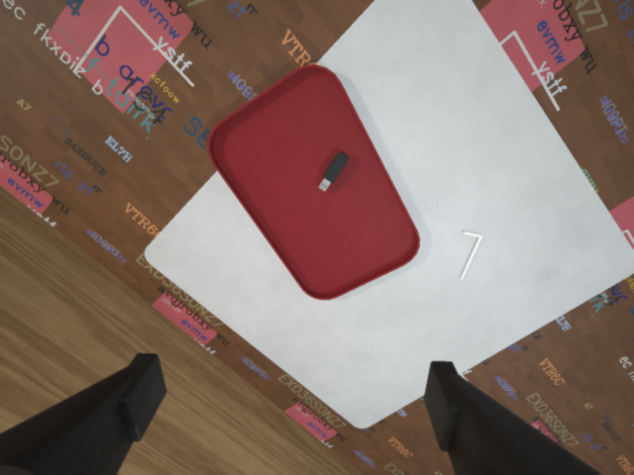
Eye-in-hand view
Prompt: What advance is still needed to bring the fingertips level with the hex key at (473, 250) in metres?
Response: Approx. 0.253 m.

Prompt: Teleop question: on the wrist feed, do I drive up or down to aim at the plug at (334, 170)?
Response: Up, as the camera sees it.

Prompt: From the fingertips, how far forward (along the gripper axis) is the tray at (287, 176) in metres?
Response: 0.255 m along the approach axis.

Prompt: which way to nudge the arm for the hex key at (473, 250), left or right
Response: For the hex key at (473, 250), it's right.

